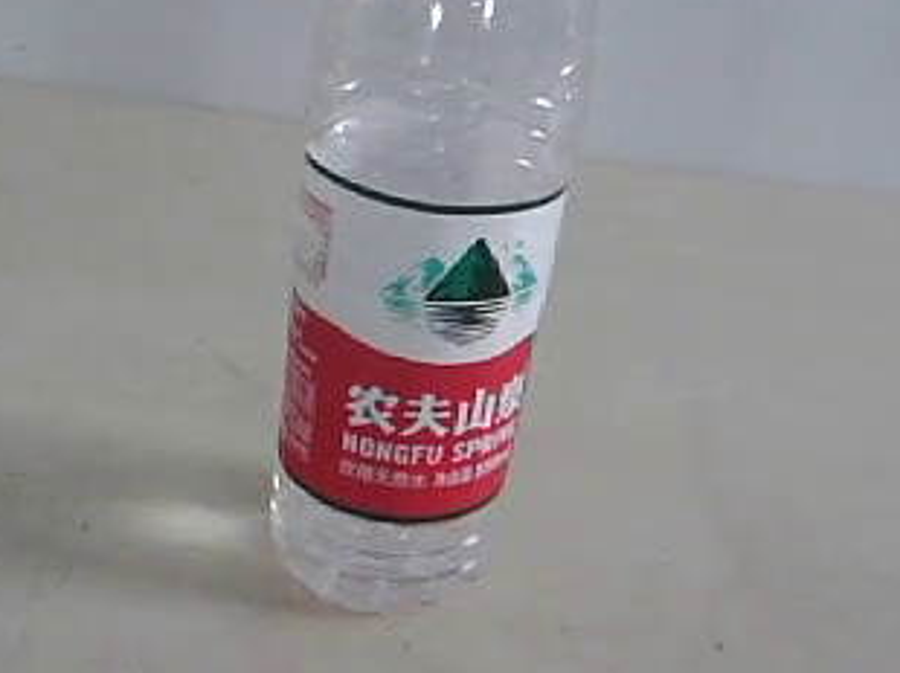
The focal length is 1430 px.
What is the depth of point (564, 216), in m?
0.621
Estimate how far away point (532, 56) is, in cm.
32.0
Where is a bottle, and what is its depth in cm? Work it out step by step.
Pixel: (445, 117)
Opposite edges: (300, 218), (554, 252)
Apparent span = √((554 − 300)² + (252 − 218)²) = 256 px
Real span ≈ 6.2 cm
Depth = focal length × real span / apparent span = 1430 × 6.2 / 256 = 34.6 cm
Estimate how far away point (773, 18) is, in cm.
62.0
